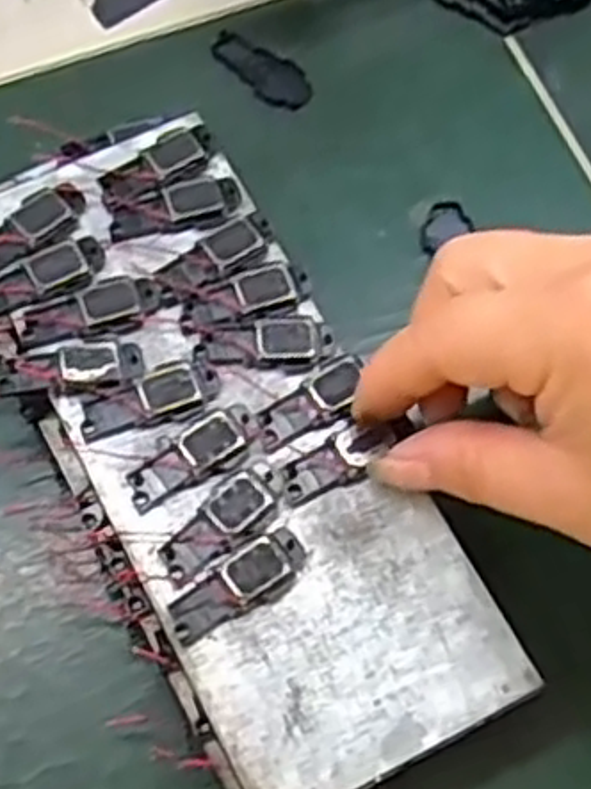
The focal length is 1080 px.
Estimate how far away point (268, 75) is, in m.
0.365
